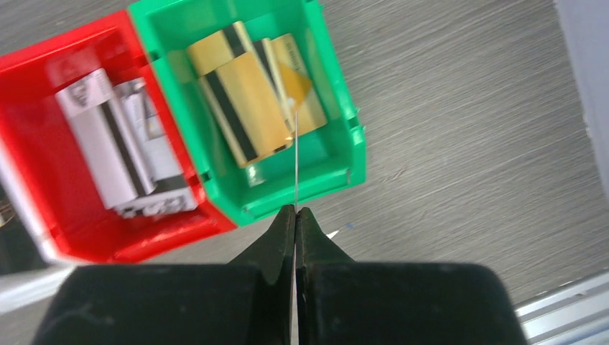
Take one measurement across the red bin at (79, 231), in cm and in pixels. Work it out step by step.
Physical size ~ 17.6 cm
Edge pixels: (38, 44), (146, 258)
Size in the image = sqrt((146 - 38)**2 + (258 - 44)**2) = 240 px
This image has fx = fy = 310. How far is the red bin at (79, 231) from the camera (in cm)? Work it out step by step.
Depth = focal length * physical size / size in the image = 310 * 17.6 / 240 = 22.7 cm
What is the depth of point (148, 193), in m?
0.270
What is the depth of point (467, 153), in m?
0.303
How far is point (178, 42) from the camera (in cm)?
25.1
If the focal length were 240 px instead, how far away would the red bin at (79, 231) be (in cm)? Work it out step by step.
Depth = focal length * physical size / size in the image = 240 * 17.6 / 240 = 17.6 cm
